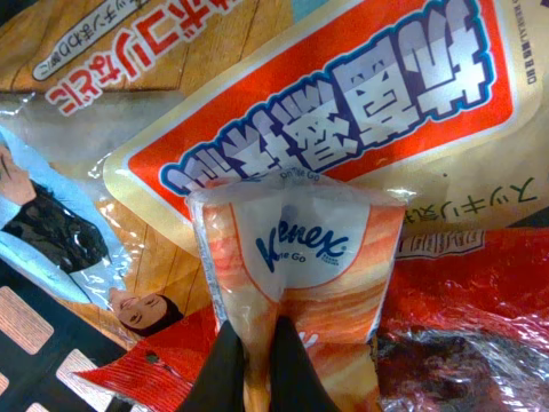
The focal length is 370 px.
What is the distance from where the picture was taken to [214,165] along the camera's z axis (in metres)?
0.09

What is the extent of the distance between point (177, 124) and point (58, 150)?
0.03 meters

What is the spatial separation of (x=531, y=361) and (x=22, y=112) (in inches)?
5.19

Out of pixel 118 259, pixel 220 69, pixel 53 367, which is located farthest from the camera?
pixel 53 367

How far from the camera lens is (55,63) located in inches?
2.86

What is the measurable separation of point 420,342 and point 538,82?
72mm

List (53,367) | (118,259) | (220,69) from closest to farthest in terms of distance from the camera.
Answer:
(220,69)
(118,259)
(53,367)

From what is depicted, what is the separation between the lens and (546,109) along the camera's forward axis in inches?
3.39

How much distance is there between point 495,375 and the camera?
0.10m

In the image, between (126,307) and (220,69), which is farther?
(126,307)

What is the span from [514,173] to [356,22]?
0.06 meters

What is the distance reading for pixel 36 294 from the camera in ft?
0.45

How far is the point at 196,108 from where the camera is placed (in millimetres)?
79

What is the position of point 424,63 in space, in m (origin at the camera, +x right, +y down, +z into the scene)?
(0.032, -0.031, 0.081)

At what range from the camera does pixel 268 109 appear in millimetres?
83

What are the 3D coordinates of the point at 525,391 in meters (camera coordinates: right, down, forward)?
(0.066, 0.049, 0.099)

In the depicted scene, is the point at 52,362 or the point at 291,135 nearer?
the point at 291,135

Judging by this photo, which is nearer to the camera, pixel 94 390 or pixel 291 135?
pixel 291 135

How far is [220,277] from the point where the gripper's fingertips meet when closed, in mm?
24

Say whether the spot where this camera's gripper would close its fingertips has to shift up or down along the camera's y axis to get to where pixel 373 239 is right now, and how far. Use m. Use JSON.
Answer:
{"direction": "up", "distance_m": 0.026}

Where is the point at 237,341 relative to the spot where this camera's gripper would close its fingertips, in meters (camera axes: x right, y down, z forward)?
(-0.004, -0.005, -0.017)

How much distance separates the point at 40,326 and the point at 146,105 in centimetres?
10.4

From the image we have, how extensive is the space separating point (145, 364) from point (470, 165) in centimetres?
11.0

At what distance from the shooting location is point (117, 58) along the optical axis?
72mm

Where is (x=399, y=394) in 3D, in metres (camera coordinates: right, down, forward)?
(0.038, 0.057, 0.114)

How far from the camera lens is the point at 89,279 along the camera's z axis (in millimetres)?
102

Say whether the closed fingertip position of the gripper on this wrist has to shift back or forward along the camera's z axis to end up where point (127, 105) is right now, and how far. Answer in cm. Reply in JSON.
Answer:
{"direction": "back", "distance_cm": 1.8}
